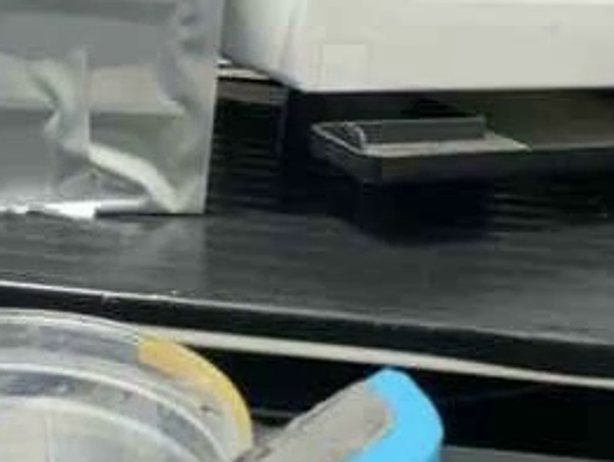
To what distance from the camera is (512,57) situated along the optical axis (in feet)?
1.237

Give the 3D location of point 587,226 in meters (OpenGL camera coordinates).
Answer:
(0.098, 0.001, -0.360)

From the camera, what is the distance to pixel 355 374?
0.900 feet

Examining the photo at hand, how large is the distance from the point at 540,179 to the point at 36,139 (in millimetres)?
198

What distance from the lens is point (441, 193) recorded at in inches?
15.16

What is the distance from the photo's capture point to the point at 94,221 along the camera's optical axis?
332 millimetres

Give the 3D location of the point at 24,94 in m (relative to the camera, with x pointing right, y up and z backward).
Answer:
(-0.090, 0.043, -0.326)

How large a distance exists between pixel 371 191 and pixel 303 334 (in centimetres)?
12.0

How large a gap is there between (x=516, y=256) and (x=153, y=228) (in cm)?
11.7

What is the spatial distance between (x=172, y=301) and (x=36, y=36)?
102mm

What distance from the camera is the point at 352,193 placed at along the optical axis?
0.379 meters

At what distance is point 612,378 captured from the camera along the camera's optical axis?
267 millimetres

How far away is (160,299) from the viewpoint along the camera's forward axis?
277 millimetres

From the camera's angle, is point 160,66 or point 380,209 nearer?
point 160,66

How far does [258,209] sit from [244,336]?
0.289ft

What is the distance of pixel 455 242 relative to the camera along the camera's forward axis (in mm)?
333

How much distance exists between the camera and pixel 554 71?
0.390 meters

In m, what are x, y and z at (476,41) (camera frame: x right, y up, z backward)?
(0.060, 0.067, -0.367)

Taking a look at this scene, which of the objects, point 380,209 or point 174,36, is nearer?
point 174,36

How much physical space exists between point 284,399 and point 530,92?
0.660ft
